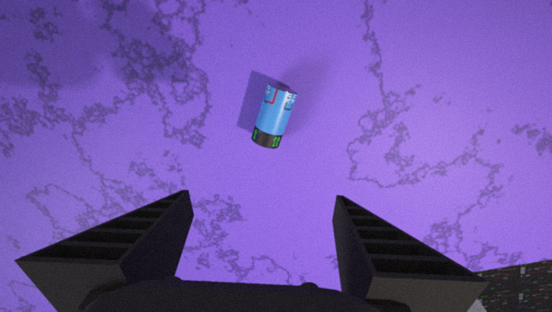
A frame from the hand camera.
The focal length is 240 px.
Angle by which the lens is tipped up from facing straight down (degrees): 24
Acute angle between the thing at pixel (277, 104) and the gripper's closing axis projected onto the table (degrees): 73
